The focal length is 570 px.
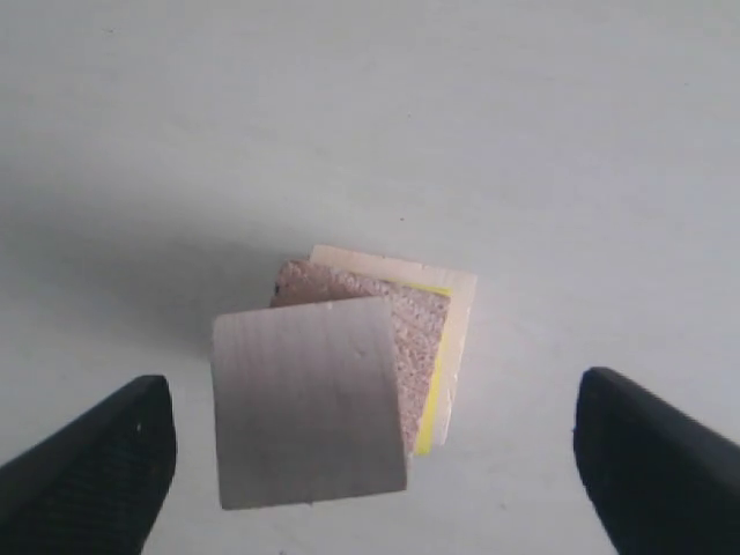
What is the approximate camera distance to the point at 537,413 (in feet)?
1.117

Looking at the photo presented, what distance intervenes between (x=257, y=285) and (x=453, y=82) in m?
0.179

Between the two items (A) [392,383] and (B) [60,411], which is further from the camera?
(B) [60,411]

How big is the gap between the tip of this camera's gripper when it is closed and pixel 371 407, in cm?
0.3

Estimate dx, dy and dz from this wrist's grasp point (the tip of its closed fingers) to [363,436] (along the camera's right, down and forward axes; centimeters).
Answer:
(-0.2, 0.5, 0.2)

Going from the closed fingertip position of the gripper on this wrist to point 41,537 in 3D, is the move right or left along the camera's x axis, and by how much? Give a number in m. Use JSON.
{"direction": "left", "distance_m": 0.044}

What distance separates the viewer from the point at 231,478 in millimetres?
121

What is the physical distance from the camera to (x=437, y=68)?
0.366 m

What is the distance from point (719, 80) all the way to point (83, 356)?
16.96 inches

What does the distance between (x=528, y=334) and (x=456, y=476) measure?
0.095 metres

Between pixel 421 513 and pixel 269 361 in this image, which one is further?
pixel 421 513

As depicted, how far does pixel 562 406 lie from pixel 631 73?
0.208 metres

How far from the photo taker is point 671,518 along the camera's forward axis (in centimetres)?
8.7

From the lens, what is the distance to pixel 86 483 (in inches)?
3.39

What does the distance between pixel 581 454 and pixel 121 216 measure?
0.333 metres

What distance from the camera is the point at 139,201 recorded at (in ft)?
1.225

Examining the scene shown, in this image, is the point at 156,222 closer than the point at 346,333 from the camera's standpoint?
No

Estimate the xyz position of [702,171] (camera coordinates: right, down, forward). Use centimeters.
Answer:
(20.1, -5.1, 34.6)

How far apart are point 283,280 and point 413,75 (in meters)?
0.242

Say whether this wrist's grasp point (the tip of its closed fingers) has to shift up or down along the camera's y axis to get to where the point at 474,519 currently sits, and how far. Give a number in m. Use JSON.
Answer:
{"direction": "down", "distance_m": 0.121}

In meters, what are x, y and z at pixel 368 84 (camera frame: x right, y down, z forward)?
(0.000, -0.111, 0.369)

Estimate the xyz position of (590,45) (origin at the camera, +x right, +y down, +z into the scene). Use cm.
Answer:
(13.9, -13.1, 35.9)

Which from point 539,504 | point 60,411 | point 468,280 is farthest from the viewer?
point 60,411

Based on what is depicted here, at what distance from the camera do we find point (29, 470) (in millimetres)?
80

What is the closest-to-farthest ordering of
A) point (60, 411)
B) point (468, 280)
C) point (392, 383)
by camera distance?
1. point (392, 383)
2. point (468, 280)
3. point (60, 411)

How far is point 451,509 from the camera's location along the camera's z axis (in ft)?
1.111

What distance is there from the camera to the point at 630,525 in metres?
0.099
